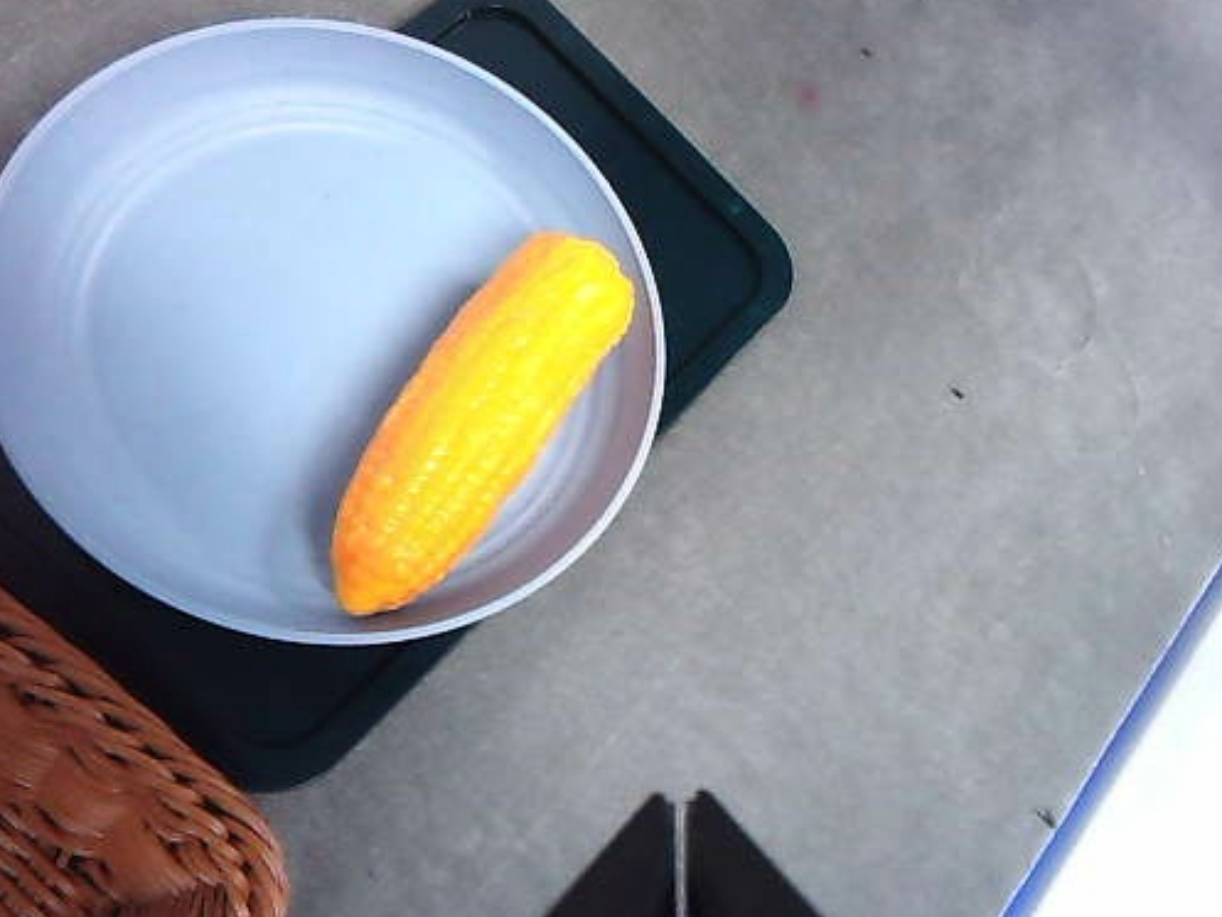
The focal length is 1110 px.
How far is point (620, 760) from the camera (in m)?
0.366
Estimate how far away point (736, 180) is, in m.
0.436
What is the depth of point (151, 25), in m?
0.382
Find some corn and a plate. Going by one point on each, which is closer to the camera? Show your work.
Corn: at (463, 431), depth ≈ 32.5 cm
Plate: at (229, 244), depth ≈ 36.4 cm
Compare the depths: 32.5 < 36.4
Answer: corn
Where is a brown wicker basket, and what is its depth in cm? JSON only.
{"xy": [82, 886], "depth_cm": 30.2}
